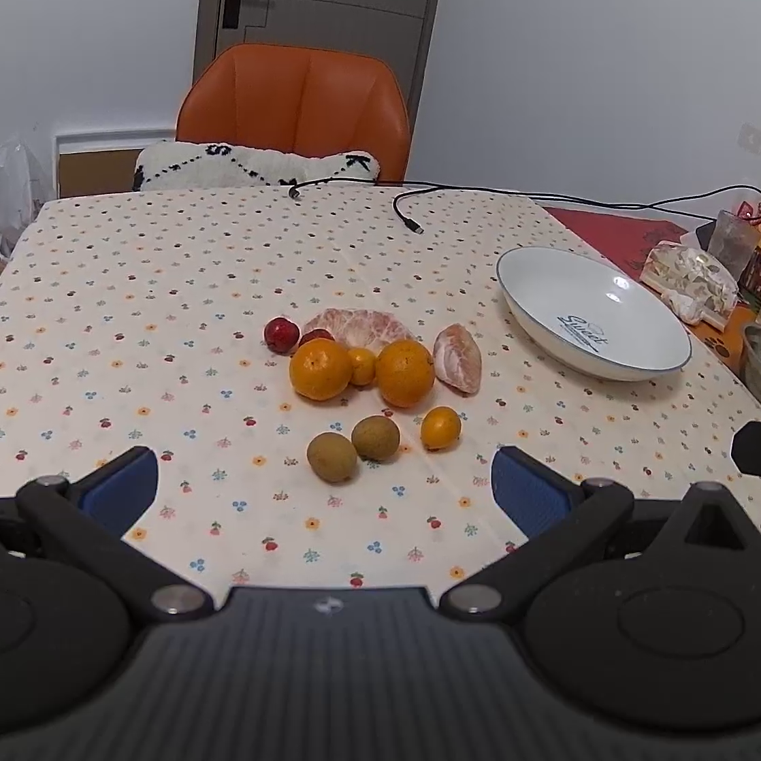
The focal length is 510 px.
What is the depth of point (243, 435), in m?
0.291
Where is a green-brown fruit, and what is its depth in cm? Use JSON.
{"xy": [375, 436], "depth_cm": 28.1}
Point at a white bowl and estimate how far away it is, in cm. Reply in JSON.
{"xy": [579, 308], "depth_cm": 46.6}
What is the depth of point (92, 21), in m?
1.294
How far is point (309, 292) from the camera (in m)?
0.432
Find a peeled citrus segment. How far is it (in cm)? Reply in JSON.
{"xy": [459, 363], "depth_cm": 34.3}
